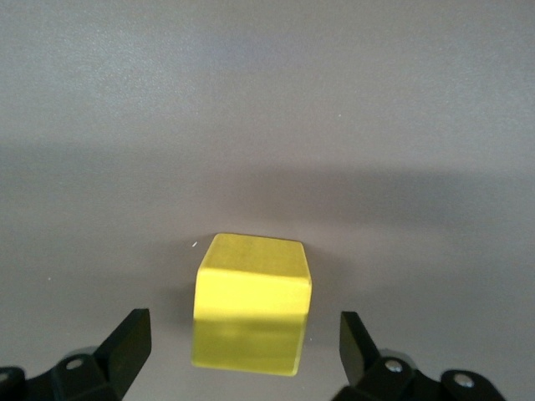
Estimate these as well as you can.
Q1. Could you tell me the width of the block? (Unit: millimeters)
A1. 49 millimeters

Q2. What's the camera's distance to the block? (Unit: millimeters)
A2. 140 millimeters

